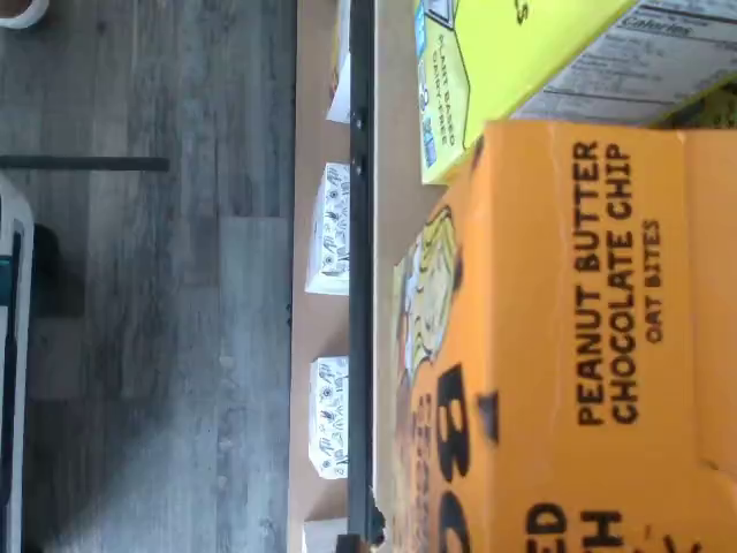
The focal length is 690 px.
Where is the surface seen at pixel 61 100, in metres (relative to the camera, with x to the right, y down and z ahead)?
(-0.434, -0.258, 0.958)

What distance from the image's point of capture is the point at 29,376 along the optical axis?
2.942 feet

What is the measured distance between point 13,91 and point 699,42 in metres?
1.00

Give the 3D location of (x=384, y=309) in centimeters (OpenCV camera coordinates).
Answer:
(0.2, 0.8, 25.9)

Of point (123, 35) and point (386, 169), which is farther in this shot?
point (123, 35)

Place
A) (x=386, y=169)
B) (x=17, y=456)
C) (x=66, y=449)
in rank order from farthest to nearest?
(x=66, y=449) → (x=17, y=456) → (x=386, y=169)

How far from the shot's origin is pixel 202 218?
3.157 feet

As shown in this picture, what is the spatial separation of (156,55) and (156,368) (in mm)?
438

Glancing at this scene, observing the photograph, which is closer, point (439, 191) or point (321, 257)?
point (439, 191)

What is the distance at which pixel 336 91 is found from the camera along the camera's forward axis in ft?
2.75

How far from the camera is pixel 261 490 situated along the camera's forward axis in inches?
36.12

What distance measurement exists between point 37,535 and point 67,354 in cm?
22.6

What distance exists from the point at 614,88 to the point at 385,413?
0.446 ft

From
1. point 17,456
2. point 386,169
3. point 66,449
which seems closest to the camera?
point 386,169

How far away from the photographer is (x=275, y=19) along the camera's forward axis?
1025mm

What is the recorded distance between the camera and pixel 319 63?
94.2 centimetres

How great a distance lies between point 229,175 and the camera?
978mm

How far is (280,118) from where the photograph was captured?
1.00 metres

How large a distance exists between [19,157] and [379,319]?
852 millimetres

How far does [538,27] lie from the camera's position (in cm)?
17.1

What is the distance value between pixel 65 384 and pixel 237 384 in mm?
217

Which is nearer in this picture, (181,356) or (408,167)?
(408,167)

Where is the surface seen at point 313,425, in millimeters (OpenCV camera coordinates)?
(-68, 144, 734)
